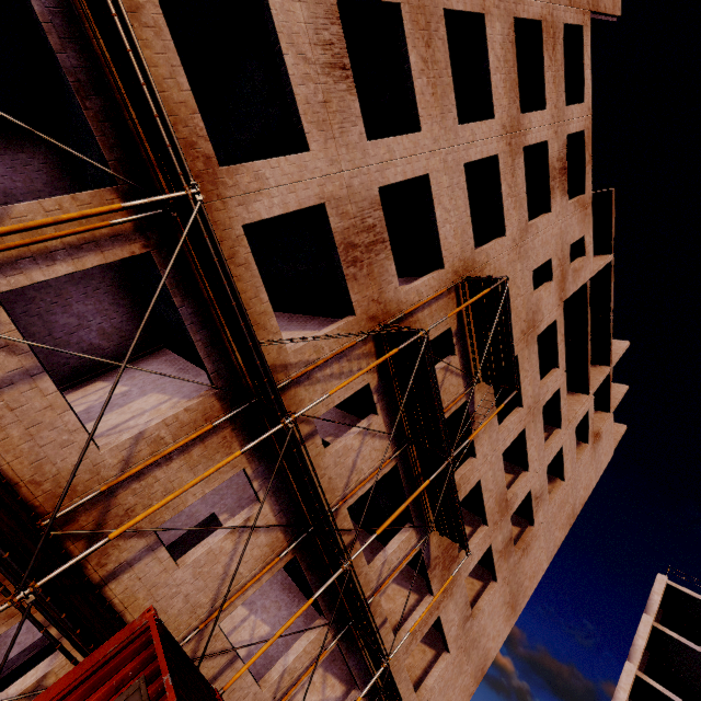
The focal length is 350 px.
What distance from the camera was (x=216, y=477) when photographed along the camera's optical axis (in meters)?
7.55

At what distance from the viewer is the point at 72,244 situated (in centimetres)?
555

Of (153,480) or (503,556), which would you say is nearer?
(153,480)

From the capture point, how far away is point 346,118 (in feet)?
27.5

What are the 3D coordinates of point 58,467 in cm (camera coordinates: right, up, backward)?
(-485, -194, -582)

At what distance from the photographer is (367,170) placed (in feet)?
29.4

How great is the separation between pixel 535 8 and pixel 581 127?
5821 mm

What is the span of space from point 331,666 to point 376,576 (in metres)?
4.95

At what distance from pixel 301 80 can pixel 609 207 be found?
21367mm

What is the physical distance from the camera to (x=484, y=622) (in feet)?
56.0

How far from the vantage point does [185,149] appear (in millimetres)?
6352

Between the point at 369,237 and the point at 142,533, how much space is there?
27.4 ft

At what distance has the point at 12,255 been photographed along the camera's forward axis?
5145mm

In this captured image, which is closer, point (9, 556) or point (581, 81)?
point (9, 556)

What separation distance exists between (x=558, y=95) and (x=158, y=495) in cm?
1984

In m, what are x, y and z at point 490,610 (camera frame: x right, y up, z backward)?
(6.89, -12.84, -17.30)

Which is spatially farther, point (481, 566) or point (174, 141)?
point (481, 566)

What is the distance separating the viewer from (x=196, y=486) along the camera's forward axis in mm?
7312

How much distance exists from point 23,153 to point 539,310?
65.4 ft

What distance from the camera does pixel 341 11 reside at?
30.5 feet

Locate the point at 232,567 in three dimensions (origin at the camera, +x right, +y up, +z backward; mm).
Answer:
(-2719, -5021, -8094)

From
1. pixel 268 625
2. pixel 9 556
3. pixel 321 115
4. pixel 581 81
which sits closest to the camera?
pixel 9 556

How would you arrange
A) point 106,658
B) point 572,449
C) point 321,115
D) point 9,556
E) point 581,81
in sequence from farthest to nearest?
point 572,449 → point 581,81 → point 321,115 → point 106,658 → point 9,556
